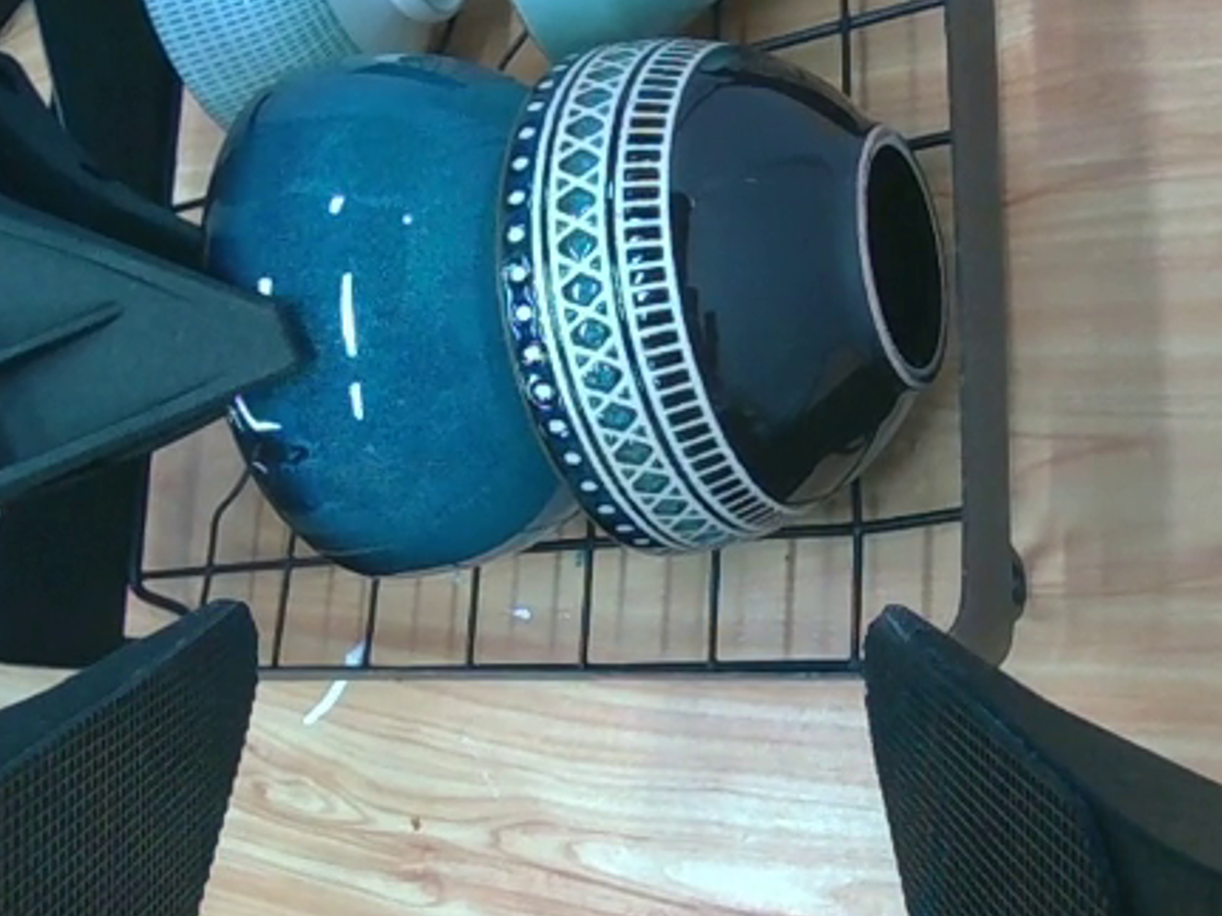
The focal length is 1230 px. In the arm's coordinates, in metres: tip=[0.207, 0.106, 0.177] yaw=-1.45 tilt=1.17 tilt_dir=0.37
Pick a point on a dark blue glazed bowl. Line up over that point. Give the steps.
Dark blue glazed bowl: at (401, 469)
Going straight down, the gripper lands at: (932, 694)
Error right in the picture ≈ -0.074 m
Error up in the picture ≈ 0.041 m
Picture right, in the arm's axes = (cos(yaw), sin(yaw)) = (cos(-1.45), sin(-1.45)) = (0.121, -0.993)
Picture up, in the arm's axes = (-sin(yaw), cos(yaw)) = (0.993, 0.121)
Move = error right × picture right + error up × picture up = -0.074 × (0.121, -0.993) + 0.041 × (0.993, 0.121) = (0.032, 0.078) m
New position = tip + move = (0.207, 0.106) + (0.032, 0.078) = (0.239, 0.184) m
Length of the move = √(0.032² + 0.078²) = 0.084 m
Lined up to begin with (within 0.02 m)? 0.084 ≥ 0.02, so no
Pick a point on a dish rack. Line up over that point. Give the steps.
Dish rack: at (576, 605)
Going straight down, the gripper lands at: (932, 694)
Error right in the picture ≈ -0.098 m
Error up in the picture ≈ 0.027 m
Picture right, in the arm's axes = (cos(yaw), sin(yaw)) = (cos(-1.45), sin(-1.45)) = (0.121, -0.993)
Picture up, in the arm's axes = (-sin(yaw), cos(yaw)) = (0.993, 0.121)
Move = error right × picture right + error up × picture up = -0.098 × (0.121, -0.993) + 0.027 × (0.993, 0.121) = (0.015, 0.101) m
New position = tip + move = (0.207, 0.106) + (0.015, 0.101) = (0.222, 0.207) m
Length of the move = √(0.015² + 0.101²) = 0.102 m
Lined up to begin with (within 0.02 m)? 0.102 ≥ 0.02, so no
